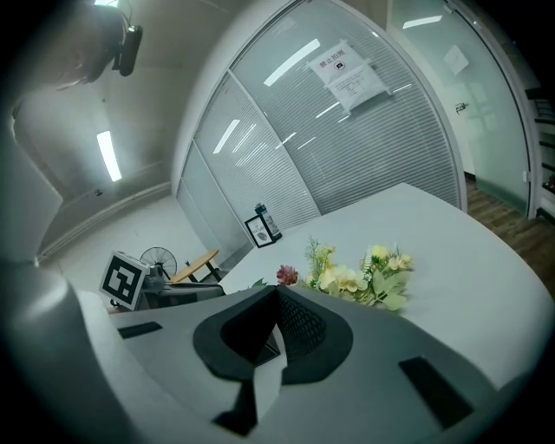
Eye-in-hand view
What depth does the camera see the point at (x=203, y=172) at?
(1) 10ft
(2) 16ft
(3) 6ft
Answer: (3) 6ft
How far is the point at (x=187, y=275) from where the picture was taken?
(1) 22ft
(2) 10ft
(3) 5ft
(4) 47ft
Answer: (3) 5ft
At what distance from the camera does the point at (x=265, y=200) appear?
(1) 1ft
(2) 2ft
(3) 3ft
(4) 4ft
Answer: (4) 4ft
How far is the point at (x=355, y=201) from where the picture was taken?
(1) 5ft
(2) 9ft
(3) 3ft
Answer: (3) 3ft
how far away is the point at (x=179, y=161) from the camera in this shot
(1) 7ft
(2) 24ft
(3) 13ft
Answer: (1) 7ft
Which is closer to the camera if you compare the point at (x=244, y=201) and the point at (x=214, y=197)?
(1) the point at (x=244, y=201)
(2) the point at (x=214, y=197)
Answer: (1) the point at (x=244, y=201)
What is the direct line distance between the point at (x=355, y=201) and the point at (x=214, y=197), in feet? Round it.
Answer: 6ft.
